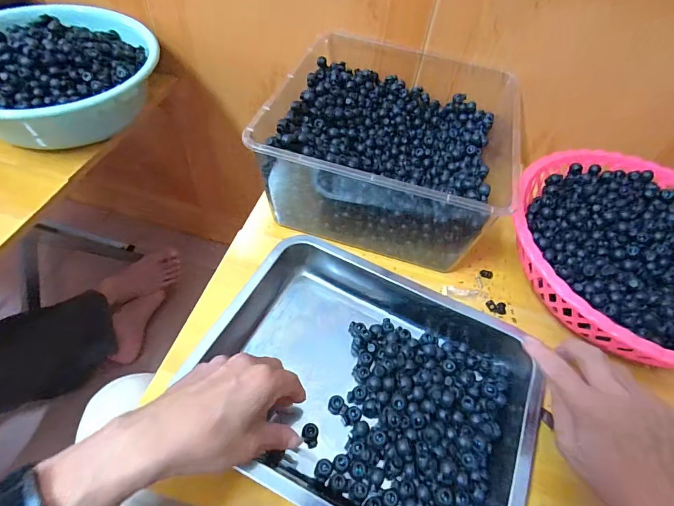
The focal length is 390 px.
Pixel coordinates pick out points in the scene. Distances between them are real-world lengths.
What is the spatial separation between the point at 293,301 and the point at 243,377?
17.3cm

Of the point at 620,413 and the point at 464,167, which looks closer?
the point at 620,413

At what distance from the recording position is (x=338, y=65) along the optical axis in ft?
1.991

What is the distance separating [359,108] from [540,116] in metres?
0.285

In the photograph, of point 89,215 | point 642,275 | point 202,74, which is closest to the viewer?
point 642,275

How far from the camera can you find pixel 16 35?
1.787 feet

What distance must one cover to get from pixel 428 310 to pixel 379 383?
0.117 meters

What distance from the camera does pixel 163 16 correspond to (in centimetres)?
66.6

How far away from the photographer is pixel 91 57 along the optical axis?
0.569 m

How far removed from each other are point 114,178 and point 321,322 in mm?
920

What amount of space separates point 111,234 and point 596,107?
3.812 feet

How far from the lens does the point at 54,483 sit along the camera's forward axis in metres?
0.230

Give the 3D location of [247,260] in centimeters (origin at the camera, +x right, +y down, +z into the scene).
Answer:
(-11.4, 0.9, 50.3)

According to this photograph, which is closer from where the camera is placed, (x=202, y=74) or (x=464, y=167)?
(x=464, y=167)

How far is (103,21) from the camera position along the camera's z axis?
65.0 centimetres

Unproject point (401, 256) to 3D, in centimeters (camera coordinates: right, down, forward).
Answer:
(8.6, 0.5, 52.4)

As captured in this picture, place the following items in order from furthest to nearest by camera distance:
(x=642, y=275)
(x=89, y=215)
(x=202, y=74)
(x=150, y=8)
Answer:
(x=89, y=215)
(x=202, y=74)
(x=150, y=8)
(x=642, y=275)

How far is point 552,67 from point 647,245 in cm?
28.2

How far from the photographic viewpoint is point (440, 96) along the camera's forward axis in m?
0.610

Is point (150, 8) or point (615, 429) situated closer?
point (615, 429)

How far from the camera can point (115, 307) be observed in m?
0.862

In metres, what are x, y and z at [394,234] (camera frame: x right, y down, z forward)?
(0.071, -0.022, 0.485)

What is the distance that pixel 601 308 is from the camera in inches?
16.99
